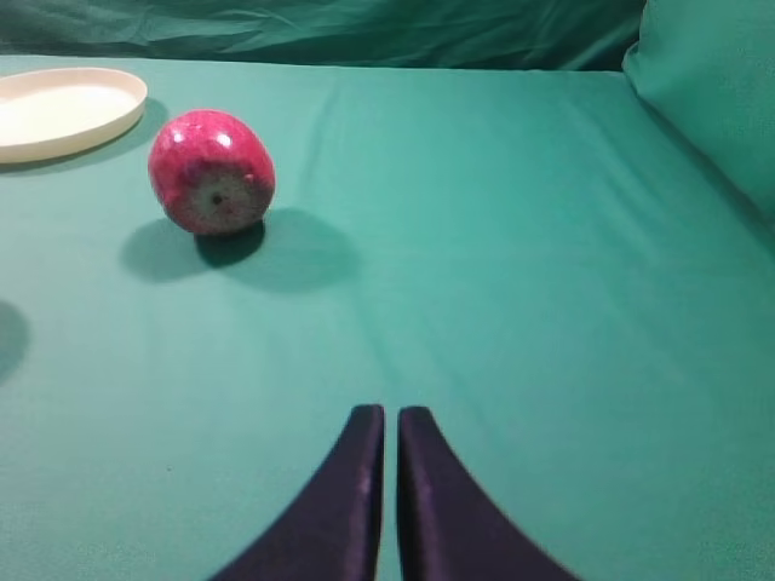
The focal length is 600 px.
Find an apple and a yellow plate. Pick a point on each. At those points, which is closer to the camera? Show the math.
Apple: pixel (211, 170), depth: about 36.1 cm
Yellow plate: pixel (57, 111), depth: about 57.6 cm
Compare the depths: 36.1 < 57.6
Answer: apple
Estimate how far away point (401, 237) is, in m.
0.411
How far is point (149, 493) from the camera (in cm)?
26.0
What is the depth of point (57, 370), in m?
0.316
